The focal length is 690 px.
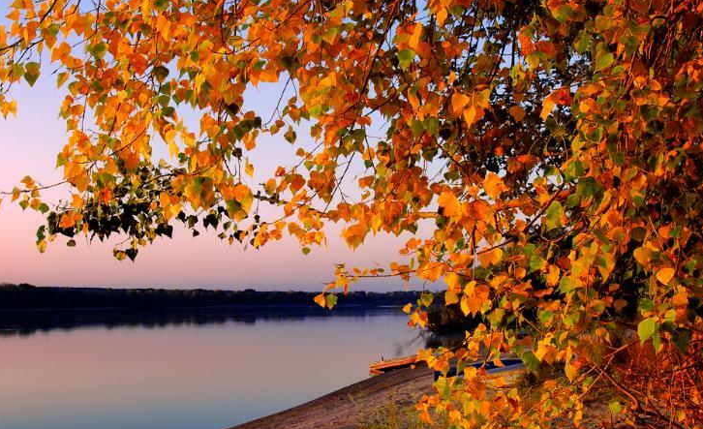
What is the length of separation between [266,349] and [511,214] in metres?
40.1

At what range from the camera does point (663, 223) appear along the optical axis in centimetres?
423

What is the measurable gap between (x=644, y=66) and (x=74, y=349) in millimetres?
39803

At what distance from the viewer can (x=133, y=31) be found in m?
3.25

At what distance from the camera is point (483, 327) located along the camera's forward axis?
3.33 meters

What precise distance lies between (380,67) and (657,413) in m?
2.96

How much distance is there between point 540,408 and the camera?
322 cm

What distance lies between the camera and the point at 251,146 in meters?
2.74

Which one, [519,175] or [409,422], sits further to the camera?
[409,422]

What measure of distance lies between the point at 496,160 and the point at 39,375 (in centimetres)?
2771

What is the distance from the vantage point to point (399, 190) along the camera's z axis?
290cm

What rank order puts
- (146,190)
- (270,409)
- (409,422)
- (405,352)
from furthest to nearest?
(405,352) > (270,409) > (409,422) > (146,190)

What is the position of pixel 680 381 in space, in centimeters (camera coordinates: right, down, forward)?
(212, 108, 453)

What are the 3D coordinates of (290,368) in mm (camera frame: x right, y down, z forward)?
(-2953, 7388, 32762)

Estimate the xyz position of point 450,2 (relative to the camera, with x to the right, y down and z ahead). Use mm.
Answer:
(349, -749, 2492)

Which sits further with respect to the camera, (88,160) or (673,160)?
(88,160)

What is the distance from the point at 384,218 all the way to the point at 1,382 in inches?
1108

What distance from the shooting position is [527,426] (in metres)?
3.42

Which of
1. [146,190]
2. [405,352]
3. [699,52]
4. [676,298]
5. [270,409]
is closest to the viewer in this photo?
[676,298]

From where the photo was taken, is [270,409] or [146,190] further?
[270,409]

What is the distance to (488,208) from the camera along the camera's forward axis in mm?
2384

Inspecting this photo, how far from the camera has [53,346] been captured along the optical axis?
38.8 meters

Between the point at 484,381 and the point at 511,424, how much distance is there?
73 centimetres
